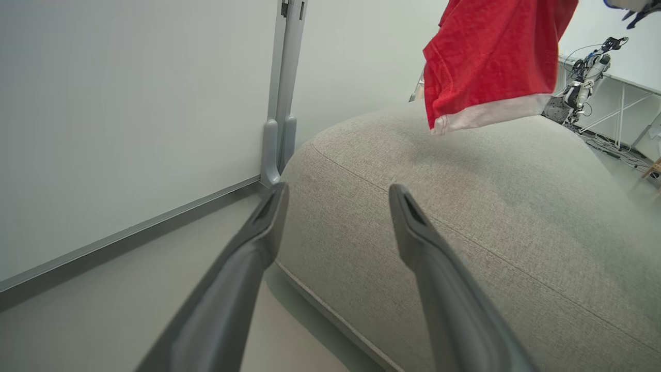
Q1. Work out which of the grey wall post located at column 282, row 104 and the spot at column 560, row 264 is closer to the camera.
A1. spot at column 560, row 264

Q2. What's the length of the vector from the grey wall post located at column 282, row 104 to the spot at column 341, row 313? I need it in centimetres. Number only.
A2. 49

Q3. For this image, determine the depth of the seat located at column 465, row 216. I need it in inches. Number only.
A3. 11

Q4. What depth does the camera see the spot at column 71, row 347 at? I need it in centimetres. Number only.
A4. 35

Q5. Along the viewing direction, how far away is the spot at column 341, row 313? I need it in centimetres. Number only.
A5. 37

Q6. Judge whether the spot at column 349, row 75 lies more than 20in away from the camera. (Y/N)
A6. Y

